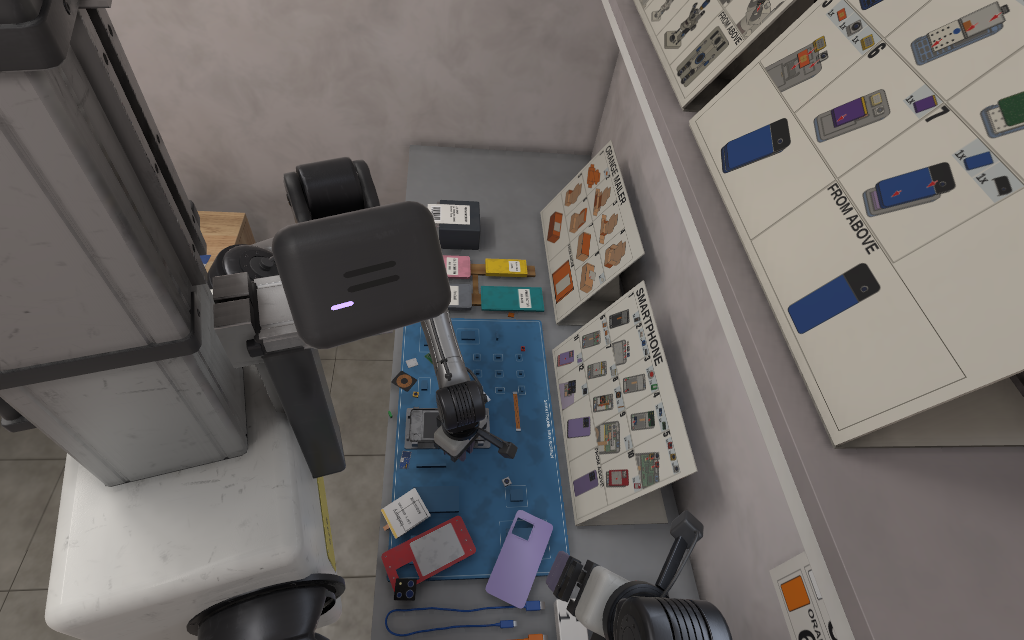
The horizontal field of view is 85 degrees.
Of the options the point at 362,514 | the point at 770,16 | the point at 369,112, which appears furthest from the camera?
the point at 362,514

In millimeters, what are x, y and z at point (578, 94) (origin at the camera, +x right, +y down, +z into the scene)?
(203, -690, 1706)

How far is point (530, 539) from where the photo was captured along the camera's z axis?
1.060 meters

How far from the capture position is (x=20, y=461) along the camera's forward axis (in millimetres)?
1811

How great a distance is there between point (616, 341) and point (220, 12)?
1.328 metres

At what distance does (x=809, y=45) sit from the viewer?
0.557 metres

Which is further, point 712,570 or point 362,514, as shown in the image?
point 362,514

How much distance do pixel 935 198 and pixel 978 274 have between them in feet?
0.231

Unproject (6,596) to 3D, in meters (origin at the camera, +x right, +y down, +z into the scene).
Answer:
(-1.432, 0.783, 1.580)

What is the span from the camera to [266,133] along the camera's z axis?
5.718 ft

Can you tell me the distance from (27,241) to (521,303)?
119.5 centimetres

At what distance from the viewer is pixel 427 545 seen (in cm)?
103.2

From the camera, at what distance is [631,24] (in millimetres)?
829

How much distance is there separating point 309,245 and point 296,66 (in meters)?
1.548

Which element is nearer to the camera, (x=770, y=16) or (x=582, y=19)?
(x=770, y=16)

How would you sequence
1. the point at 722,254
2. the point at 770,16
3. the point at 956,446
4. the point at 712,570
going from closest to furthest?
the point at 956,446 → the point at 722,254 → the point at 770,16 → the point at 712,570

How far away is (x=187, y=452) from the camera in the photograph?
17.56 inches

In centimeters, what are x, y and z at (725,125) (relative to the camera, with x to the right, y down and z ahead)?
(23.6, -21.5, 61.6)

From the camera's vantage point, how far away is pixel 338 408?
2054mm

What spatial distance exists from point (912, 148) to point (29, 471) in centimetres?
239.0

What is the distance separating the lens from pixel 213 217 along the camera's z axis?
1752 millimetres

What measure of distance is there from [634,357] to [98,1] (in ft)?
3.293
